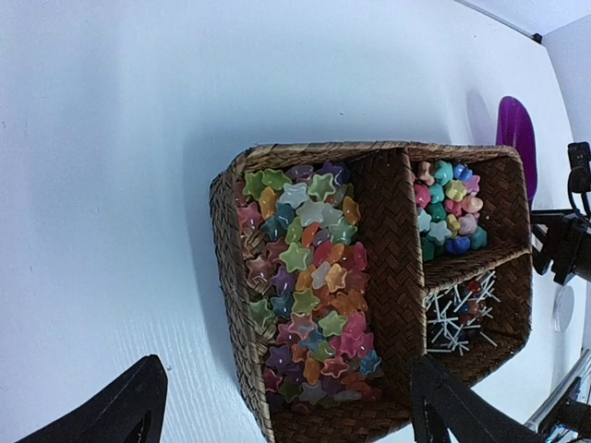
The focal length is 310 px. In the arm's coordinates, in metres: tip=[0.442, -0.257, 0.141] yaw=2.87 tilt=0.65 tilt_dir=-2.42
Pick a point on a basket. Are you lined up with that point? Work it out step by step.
Basket: at (401, 283)
Going straight down, the gripper lands at: (239, 332)
Error right in the picture: about 0.106 m
Error up in the picture: about 0.018 m
Picture right, in the arm's axes = (cos(yaw), sin(yaw)) = (cos(2.87), sin(2.87)) = (-0.963, 0.268)
Picture up, in the arm's axes = (-sin(yaw), cos(yaw)) = (-0.268, -0.963)
Move = error right * picture right + error up * picture up = 0.106 * (-0.963, 0.268) + 0.018 * (-0.268, -0.963) = (-0.107, 0.011) m
Goal = tip + move = (0.442, -0.257) + (-0.107, 0.011) = (0.335, -0.246) m
Distance to move = sqrt((-0.107)^2 + 0.011^2) = 0.108 m
Lined up (within 0.02 m)? 0.108 >= 0.02, so no
